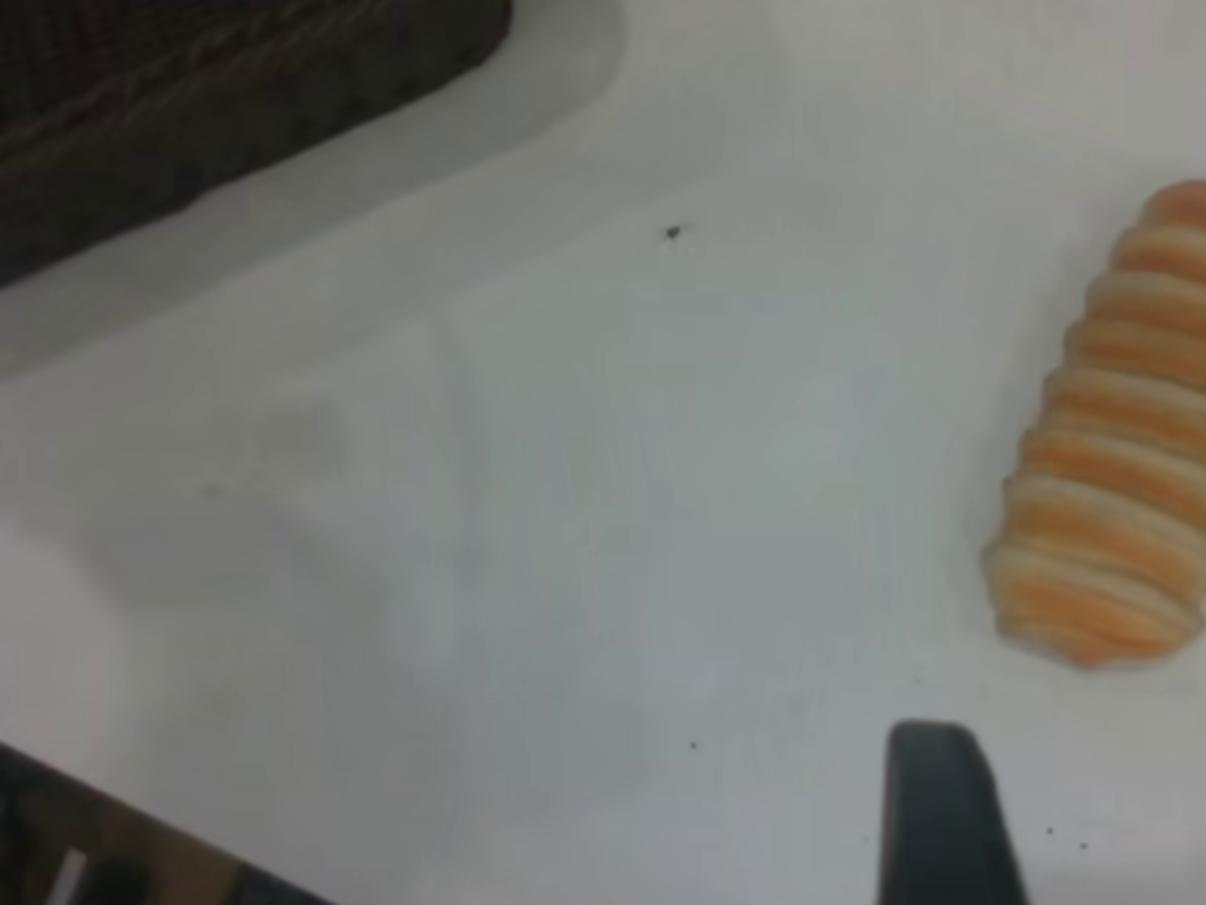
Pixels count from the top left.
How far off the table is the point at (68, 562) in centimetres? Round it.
About 0 centimetres
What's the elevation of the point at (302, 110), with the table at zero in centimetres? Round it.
About 3 centimetres
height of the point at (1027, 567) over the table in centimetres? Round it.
About 3 centimetres
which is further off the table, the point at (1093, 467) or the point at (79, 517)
The point at (1093, 467)
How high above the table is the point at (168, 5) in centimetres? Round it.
About 3 centimetres
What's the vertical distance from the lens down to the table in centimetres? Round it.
About 42 centimetres
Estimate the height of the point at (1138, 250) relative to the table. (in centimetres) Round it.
About 4 centimetres
